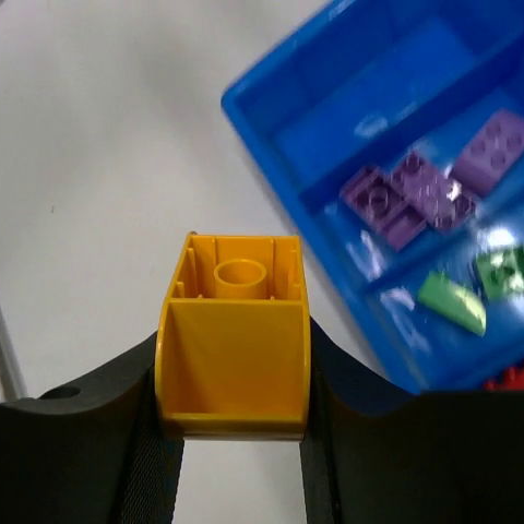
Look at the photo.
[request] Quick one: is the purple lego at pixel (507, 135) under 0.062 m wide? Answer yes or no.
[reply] yes
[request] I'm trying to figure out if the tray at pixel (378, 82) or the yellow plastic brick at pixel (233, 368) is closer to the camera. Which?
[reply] yellow plastic brick
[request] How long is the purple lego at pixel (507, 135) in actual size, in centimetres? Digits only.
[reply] 5.8
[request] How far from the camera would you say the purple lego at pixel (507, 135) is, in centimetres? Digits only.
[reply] 29.4
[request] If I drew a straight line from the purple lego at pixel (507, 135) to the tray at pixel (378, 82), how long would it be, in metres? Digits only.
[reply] 0.114
